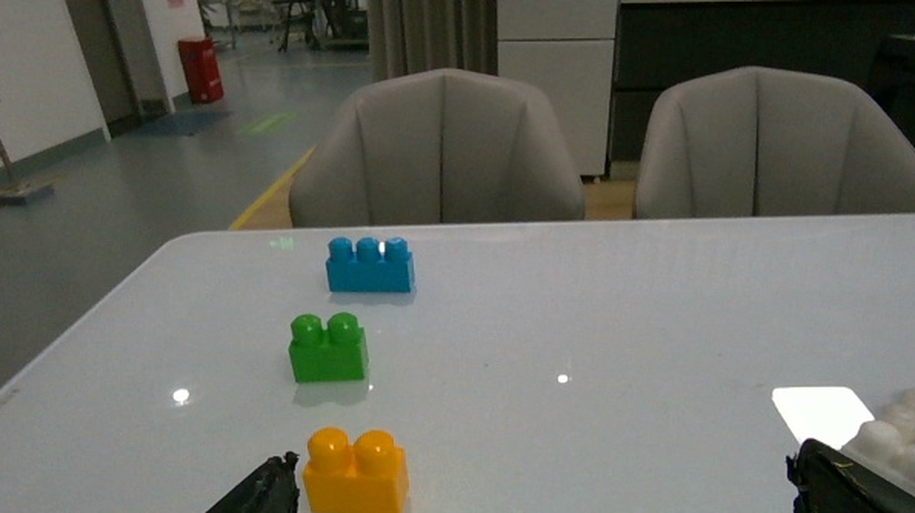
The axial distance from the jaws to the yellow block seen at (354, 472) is 21.7cm.
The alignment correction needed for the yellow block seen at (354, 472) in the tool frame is 8.6cm left and 21.7cm down.
